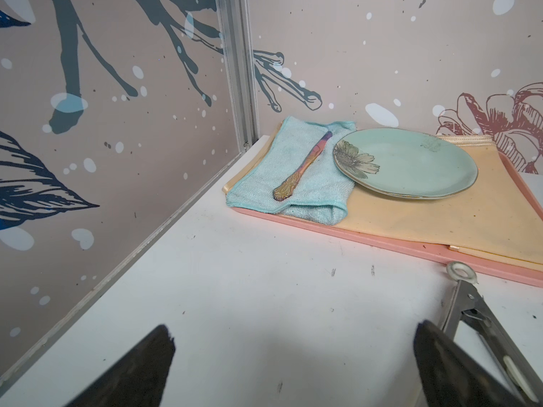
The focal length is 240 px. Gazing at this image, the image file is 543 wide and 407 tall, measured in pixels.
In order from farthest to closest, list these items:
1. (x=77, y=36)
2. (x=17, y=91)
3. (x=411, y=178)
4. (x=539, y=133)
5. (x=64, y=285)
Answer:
(x=539, y=133) → (x=411, y=178) → (x=64, y=285) → (x=77, y=36) → (x=17, y=91)

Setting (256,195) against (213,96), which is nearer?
(256,195)

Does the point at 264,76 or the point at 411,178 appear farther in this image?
the point at 264,76

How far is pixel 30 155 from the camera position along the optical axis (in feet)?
0.767

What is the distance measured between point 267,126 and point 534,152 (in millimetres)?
474

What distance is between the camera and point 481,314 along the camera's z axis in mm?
181

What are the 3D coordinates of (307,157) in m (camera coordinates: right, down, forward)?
(0.060, -0.071, 0.391)

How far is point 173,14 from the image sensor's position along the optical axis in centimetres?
33.3

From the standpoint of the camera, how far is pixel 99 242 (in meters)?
0.304

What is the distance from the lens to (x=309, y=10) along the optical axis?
38.7 centimetres

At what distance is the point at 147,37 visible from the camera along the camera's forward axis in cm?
30.8

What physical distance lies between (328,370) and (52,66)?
0.342 meters

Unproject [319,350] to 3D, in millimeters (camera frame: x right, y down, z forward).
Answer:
(38, 107, 189)

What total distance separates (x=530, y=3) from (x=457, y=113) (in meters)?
0.143

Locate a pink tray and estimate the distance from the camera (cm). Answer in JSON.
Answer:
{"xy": [505, 268], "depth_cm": 21.6}

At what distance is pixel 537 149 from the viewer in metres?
0.356

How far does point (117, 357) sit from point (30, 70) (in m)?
0.238

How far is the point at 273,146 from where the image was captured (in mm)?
420
